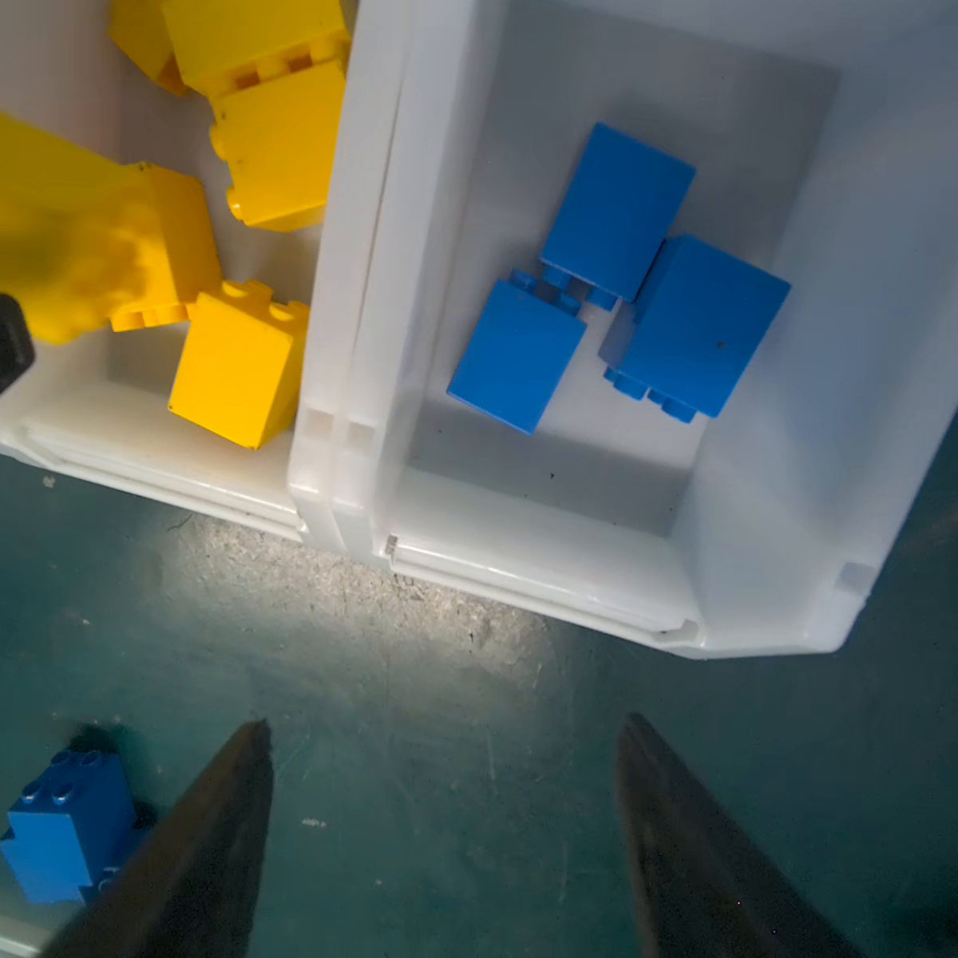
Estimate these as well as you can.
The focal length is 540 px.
<question>Work out whether, in its camera frame, the gripper shifts up or down to point straight at the blue lego at pixel <66, 820>.</question>
<answer>Down</answer>
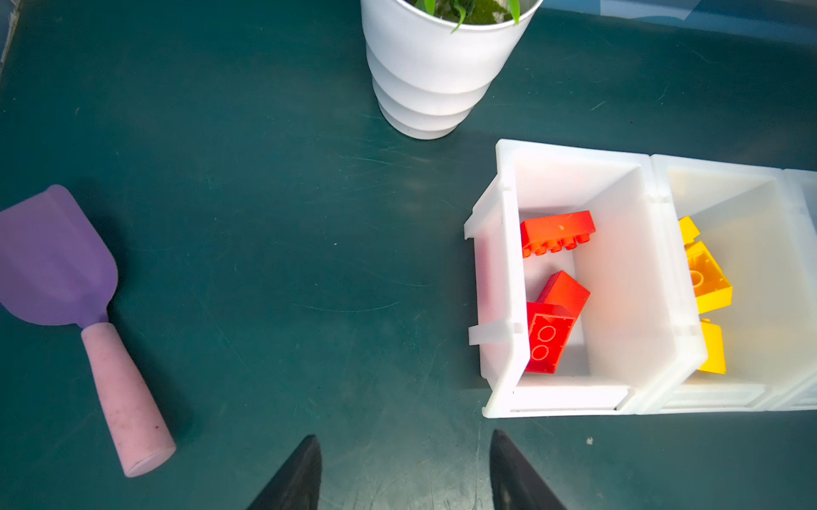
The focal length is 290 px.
<question>Work out whether, in its camera frame, the gripper shifts up or down to point straight at the white flower pot at pixel <424, 75>.</question>
<answer>Up</answer>
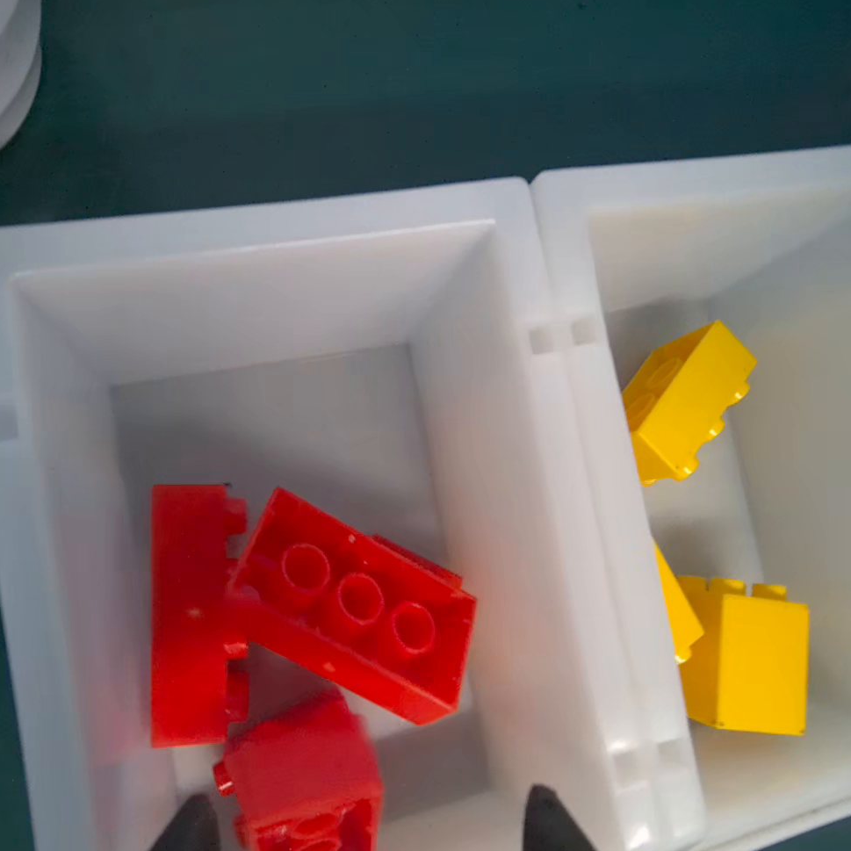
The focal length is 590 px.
<question>Work out whether, in its camera frame, the gripper shifts up or down to point straight at the containers at pixel <238, 229>.</question>
<answer>Up</answer>
